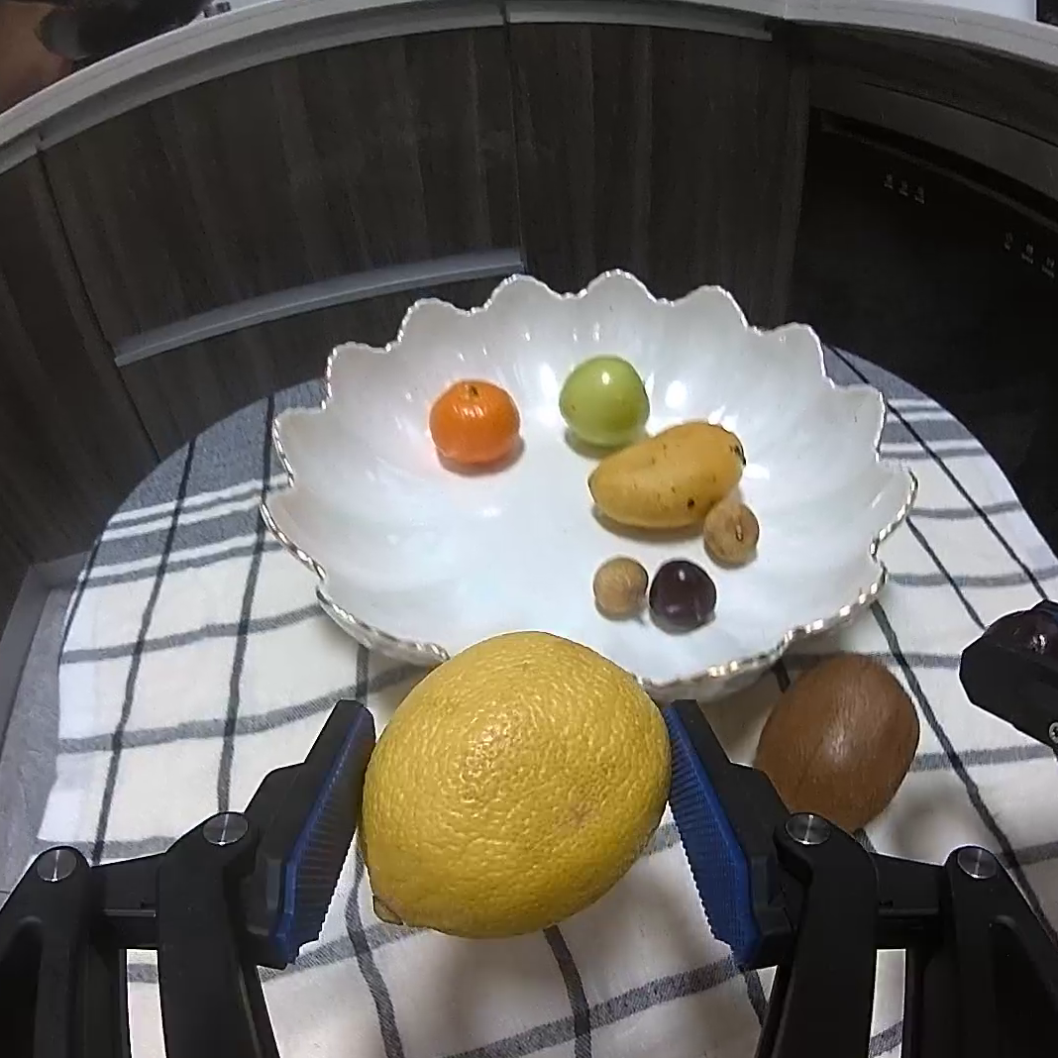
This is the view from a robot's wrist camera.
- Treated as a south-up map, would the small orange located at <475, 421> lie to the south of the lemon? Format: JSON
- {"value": "yes"}
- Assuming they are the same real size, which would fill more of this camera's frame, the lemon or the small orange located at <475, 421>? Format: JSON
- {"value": "the lemon"}
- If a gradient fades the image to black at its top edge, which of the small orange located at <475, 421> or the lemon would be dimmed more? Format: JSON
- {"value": "the small orange"}
